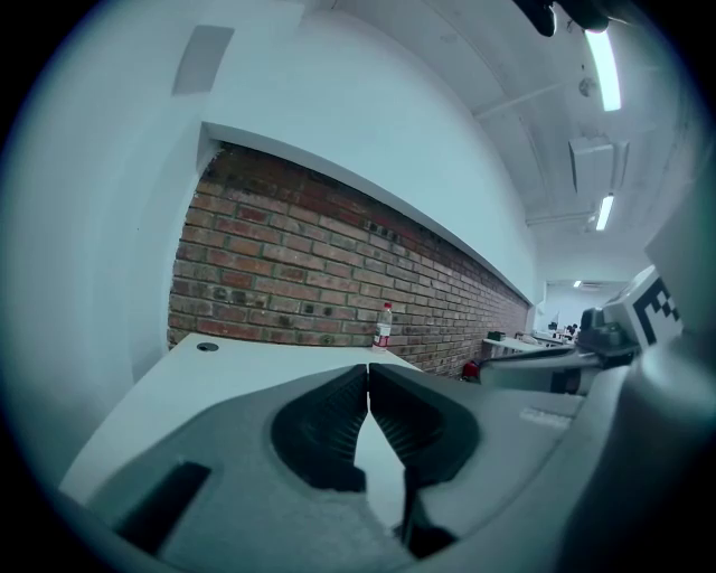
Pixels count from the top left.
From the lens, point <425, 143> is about 29.4 inches away.
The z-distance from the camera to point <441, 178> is 32.0 inches.
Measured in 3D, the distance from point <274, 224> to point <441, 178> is 35.5 inches.
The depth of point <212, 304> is 18.2 inches.
